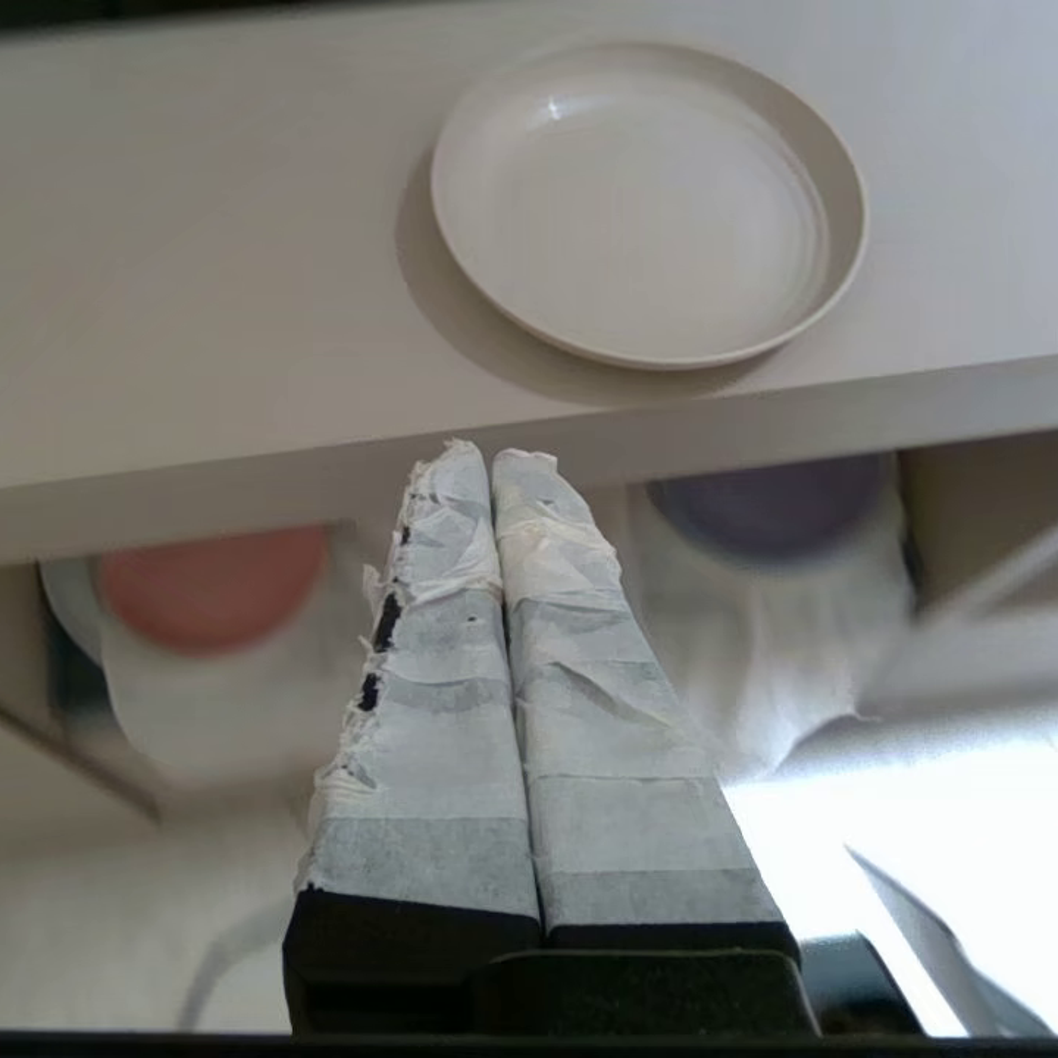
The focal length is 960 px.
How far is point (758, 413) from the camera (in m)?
0.445
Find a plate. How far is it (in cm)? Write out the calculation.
Position in the image: (645, 181)
Edges: (434, 206), (864, 206)
Size in pixels = 864 - 434 = 430 px
True size ≈ 20.2 cm
Depth = focal length * true size / size in pixels = 960 * 20.2 / 430 = 45.1 cm
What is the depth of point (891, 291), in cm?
44.8
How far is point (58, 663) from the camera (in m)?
0.836
